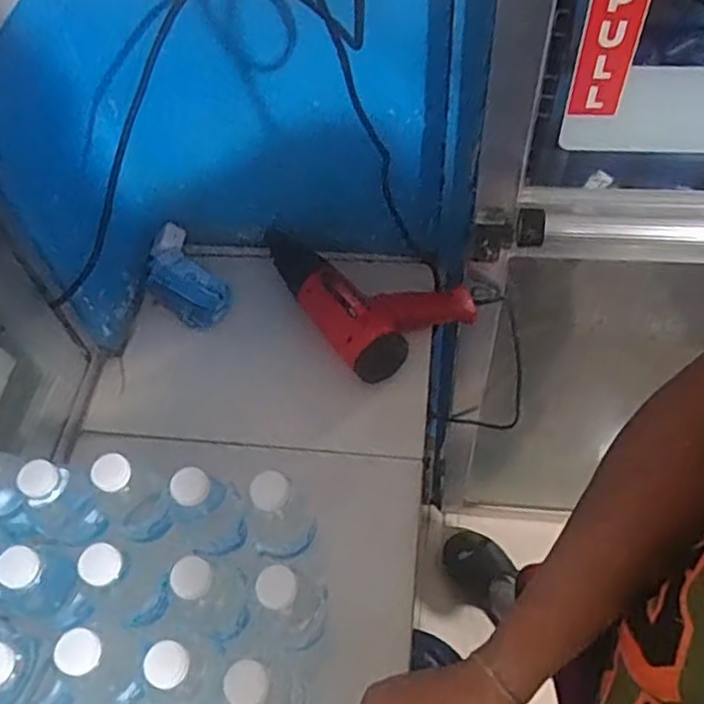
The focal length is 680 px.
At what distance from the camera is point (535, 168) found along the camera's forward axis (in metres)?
0.879

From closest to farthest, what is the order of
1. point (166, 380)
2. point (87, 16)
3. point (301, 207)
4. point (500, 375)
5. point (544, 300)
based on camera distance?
1. point (87, 16)
2. point (166, 380)
3. point (301, 207)
4. point (500, 375)
5. point (544, 300)

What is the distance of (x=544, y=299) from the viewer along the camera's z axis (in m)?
2.020

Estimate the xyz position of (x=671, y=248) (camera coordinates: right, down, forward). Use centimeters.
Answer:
(36.5, -11.9, 78.0)

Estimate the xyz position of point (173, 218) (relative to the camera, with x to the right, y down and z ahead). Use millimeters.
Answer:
(-258, -193, 988)

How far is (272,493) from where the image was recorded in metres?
0.571

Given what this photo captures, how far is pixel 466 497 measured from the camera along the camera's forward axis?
1.625 meters

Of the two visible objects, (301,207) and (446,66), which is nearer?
(446,66)

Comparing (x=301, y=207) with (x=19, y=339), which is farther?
(x=301, y=207)

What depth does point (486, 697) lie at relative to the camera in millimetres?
466

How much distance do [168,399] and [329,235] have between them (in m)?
0.337

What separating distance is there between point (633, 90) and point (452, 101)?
0.629 feet

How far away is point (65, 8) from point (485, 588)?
4.351ft

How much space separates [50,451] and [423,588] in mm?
1006

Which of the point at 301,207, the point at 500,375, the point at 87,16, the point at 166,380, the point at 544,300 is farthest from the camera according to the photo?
the point at 544,300

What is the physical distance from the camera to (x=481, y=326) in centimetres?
119.0

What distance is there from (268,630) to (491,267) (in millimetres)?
524

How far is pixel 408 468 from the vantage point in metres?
0.803

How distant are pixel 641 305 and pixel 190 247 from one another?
5.133 ft

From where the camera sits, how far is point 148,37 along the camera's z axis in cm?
74.8

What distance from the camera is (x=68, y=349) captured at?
84.0cm

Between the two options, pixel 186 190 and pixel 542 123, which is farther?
pixel 542 123

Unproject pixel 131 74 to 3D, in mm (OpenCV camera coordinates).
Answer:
(-255, -322, 790)
